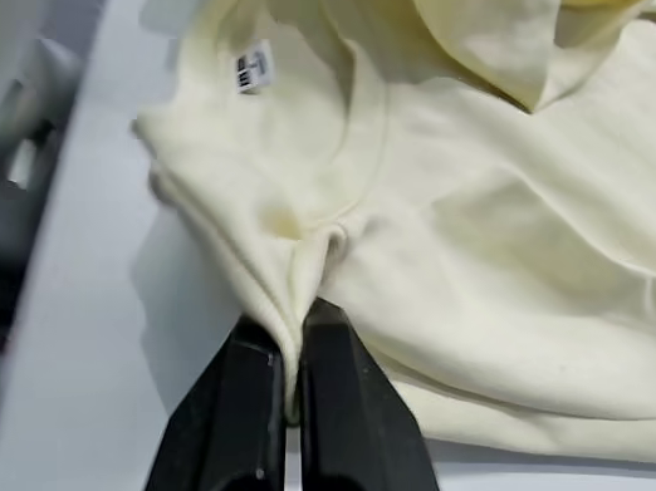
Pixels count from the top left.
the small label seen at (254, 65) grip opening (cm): 1.4
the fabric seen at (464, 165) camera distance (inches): 5.6
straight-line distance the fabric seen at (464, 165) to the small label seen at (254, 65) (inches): 3.5
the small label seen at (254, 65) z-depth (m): 0.147
